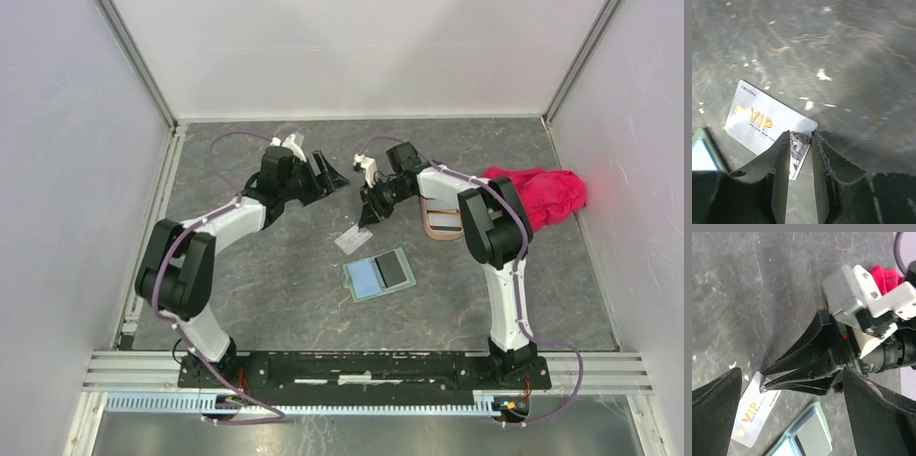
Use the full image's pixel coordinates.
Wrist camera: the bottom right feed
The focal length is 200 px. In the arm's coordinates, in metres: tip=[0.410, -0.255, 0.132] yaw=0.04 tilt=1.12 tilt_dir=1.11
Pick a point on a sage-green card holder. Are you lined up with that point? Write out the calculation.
Sage-green card holder: pixel (812, 434)
Where the gripper would land if it went straight down: (720, 364)
Error right in the picture: about 0.149 m
Error up in the picture: about -0.121 m
Picture right, in the arm's axes = (cos(yaw), sin(yaw)) = (cos(0.04), sin(0.04)) = (0.999, 0.040)
Picture up, in the arm's axes = (-sin(yaw), cos(yaw)) = (-0.040, 0.999)
Move = error right * picture right + error up * picture up = 0.149 * (0.999, 0.040) + (-0.121) * (-0.040, 0.999) = (0.154, -0.115) m
New position = tip + move = (0.410, -0.255) + (0.154, -0.115) = (0.564, -0.370) m
Length of the move = sqrt(0.154^2 + (-0.115)^2) = 0.192 m
Lined up (within 0.02 m)? 0.192 >= 0.02, so no
